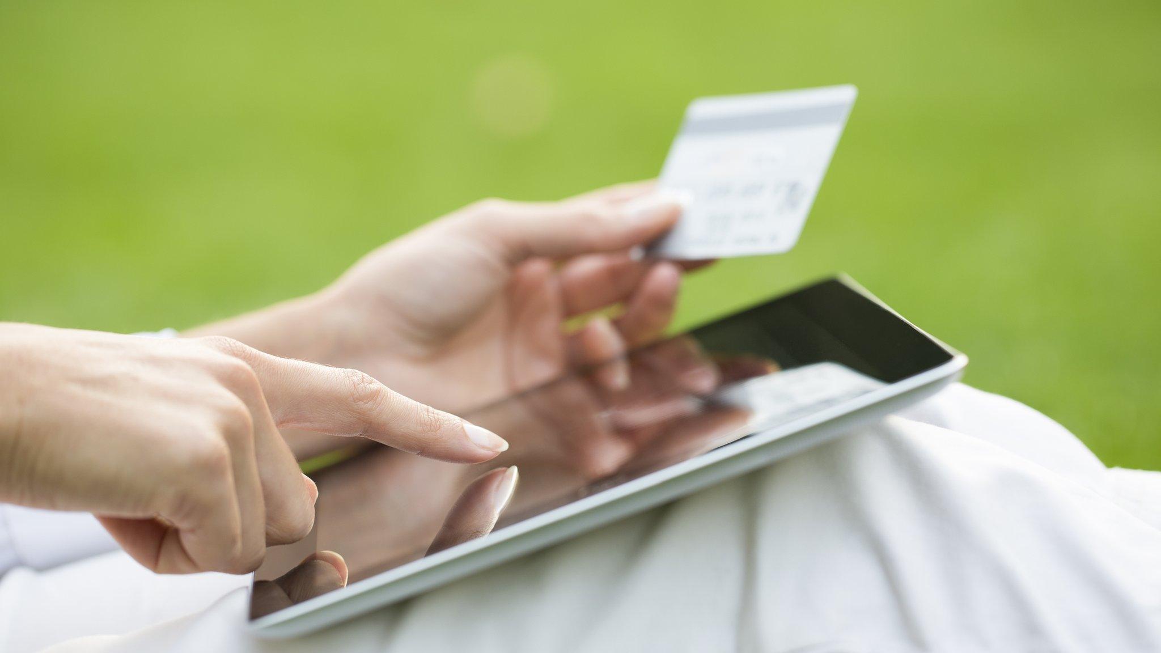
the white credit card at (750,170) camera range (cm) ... 42.7
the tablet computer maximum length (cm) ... 18.8
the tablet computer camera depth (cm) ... 33.2
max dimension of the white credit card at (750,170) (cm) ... 9.3
